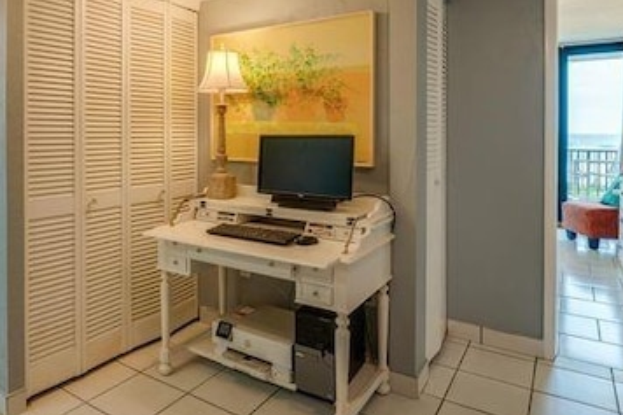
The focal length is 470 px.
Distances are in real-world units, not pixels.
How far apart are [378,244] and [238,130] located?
1.14 meters

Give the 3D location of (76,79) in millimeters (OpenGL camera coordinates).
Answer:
(-1236, 665, -2210)

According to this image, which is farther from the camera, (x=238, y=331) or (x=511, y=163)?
(x=511, y=163)

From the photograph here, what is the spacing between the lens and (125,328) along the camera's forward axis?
2729 mm

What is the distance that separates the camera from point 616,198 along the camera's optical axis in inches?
216

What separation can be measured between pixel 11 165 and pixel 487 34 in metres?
2.80

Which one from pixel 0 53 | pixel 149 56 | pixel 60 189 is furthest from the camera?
pixel 149 56

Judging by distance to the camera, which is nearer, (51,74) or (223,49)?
(51,74)

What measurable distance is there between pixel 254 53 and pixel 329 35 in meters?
0.49

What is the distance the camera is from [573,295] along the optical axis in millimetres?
4239

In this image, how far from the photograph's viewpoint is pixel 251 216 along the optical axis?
261 cm

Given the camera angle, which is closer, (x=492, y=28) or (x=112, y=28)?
(x=112, y=28)

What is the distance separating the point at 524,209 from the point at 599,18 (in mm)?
2829

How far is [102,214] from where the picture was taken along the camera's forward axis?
8.16 feet

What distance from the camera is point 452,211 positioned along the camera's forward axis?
325 cm

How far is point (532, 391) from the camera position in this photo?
2.77 meters

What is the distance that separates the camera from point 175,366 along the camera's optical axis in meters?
2.69

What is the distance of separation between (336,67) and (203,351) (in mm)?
1694

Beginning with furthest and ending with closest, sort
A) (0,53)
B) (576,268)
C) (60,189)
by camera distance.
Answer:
(576,268), (60,189), (0,53)

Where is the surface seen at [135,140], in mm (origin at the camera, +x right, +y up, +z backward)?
(-1063, 398, -2641)

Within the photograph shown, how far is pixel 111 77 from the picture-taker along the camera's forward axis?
242 centimetres

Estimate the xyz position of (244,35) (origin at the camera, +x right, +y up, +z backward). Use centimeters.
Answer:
(-42, 107, -276)

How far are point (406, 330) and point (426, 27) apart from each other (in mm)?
1544
